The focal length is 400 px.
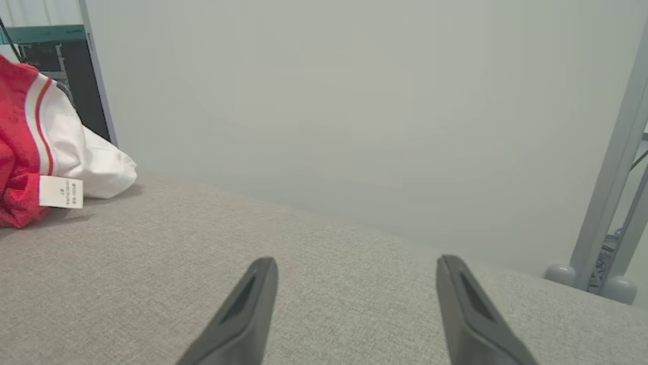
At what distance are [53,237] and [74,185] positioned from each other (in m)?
0.050

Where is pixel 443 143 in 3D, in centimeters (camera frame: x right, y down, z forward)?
(16.4, -5.3, 55.0)

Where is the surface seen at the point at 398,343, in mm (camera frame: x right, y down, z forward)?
(38, 84, 196)

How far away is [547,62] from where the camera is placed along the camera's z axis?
1.510ft

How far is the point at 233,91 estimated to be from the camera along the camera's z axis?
2.369ft

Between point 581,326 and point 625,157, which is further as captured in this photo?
point 625,157

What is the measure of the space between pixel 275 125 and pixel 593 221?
49.7 cm

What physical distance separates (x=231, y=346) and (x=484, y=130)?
507 millimetres

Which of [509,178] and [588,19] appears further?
[509,178]

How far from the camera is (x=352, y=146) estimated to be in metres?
0.627

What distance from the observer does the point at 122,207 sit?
376mm

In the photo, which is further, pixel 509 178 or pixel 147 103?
pixel 147 103

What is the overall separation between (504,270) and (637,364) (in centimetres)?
10.9

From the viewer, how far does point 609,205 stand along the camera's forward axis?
0.466m

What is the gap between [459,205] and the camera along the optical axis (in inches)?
22.06

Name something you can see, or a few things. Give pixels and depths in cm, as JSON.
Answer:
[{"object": "grey metal post", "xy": [633, 122], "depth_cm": 43.1}]

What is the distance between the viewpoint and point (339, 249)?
0.304m

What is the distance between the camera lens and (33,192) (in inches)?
12.89
